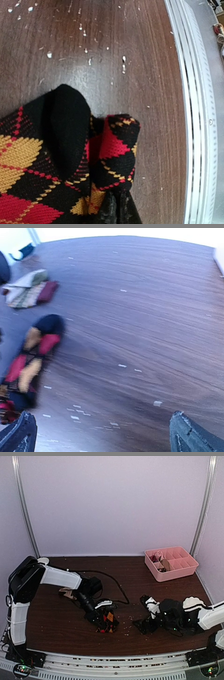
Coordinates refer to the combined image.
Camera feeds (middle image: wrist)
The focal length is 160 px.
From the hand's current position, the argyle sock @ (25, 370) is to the left.
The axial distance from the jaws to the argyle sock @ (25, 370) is one hundred twenty-five millimetres.
